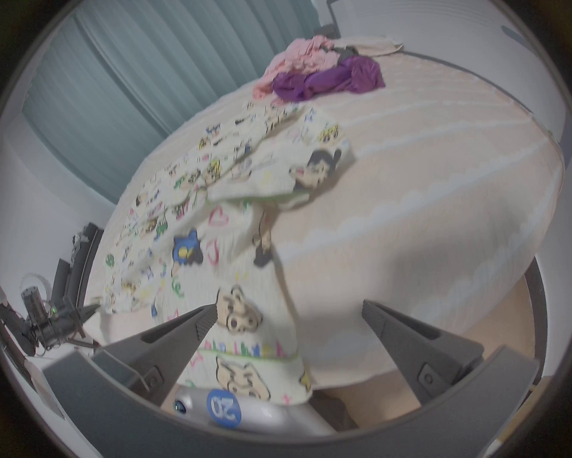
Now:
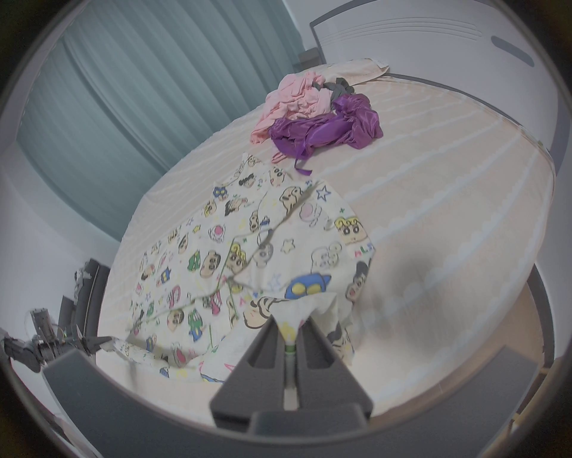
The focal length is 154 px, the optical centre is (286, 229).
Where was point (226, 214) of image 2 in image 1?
[215, 143]
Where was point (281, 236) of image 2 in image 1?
[262, 152]
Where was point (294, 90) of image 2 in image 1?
[301, 51]
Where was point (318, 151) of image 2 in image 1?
[318, 95]
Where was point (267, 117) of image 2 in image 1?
[271, 73]
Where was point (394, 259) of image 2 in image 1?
[386, 168]
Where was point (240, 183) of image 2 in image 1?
[236, 123]
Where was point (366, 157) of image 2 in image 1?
[364, 99]
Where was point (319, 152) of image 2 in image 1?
[318, 96]
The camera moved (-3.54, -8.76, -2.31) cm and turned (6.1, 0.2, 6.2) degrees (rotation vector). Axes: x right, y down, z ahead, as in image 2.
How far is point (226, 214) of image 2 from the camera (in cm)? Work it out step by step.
Match in image 1: (215, 143)
Lens distortion: too large to triangulate
Estimated depth ≈ 31.2 cm
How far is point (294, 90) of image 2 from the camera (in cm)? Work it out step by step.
Match in image 1: (301, 51)
Lens distortion: too large to triangulate
Estimated depth ≈ 40.4 cm
